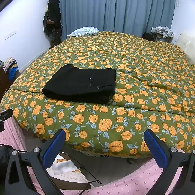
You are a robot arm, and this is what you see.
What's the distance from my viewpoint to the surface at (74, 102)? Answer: 39 cm.
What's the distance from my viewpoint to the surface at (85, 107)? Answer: 37 cm.
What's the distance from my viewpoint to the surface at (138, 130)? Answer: 30 cm.
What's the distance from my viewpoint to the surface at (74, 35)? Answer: 123 cm.
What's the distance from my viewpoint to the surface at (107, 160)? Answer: 62 cm.
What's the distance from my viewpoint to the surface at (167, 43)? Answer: 102 cm.
